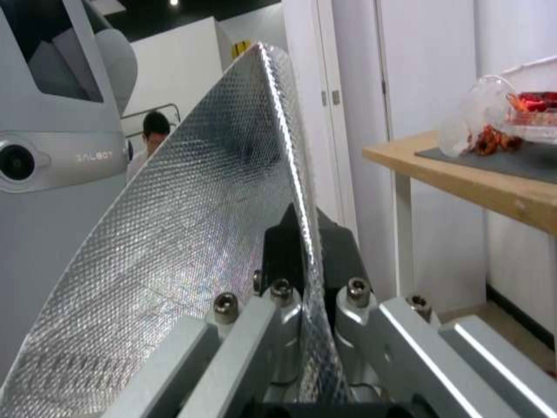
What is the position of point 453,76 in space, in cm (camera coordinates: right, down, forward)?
(73.1, -41.9, 117.3)

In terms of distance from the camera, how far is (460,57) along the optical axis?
1.16m

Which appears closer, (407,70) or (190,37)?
(407,70)

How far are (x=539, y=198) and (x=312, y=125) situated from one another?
1.00 metres

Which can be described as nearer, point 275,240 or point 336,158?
point 275,240

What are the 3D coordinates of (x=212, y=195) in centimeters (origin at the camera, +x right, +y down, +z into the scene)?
(-4.1, -0.6, 17.4)

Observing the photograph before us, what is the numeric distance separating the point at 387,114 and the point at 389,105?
0.099 feet

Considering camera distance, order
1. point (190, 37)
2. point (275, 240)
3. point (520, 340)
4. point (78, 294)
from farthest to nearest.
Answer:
1. point (190, 37)
2. point (520, 340)
3. point (78, 294)
4. point (275, 240)

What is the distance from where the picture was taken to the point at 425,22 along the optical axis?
113.3 centimetres

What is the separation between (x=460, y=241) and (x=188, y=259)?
1462 mm

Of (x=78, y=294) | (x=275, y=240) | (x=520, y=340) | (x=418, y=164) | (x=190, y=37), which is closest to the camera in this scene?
(x=275, y=240)

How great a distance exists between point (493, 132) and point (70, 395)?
53.8cm

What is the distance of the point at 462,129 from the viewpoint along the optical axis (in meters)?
0.44

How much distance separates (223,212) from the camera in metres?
0.18

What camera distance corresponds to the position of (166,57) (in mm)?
3117

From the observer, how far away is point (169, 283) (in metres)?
0.17

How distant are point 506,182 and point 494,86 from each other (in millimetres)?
240

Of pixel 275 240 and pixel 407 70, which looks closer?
pixel 275 240

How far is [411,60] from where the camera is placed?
1.16m

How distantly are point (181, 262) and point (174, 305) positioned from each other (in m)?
0.02

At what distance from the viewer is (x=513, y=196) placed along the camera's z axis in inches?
10.67

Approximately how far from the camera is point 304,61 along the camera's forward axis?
1134 millimetres

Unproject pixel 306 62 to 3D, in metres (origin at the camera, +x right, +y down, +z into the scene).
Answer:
(0.109, -0.444, 1.128)
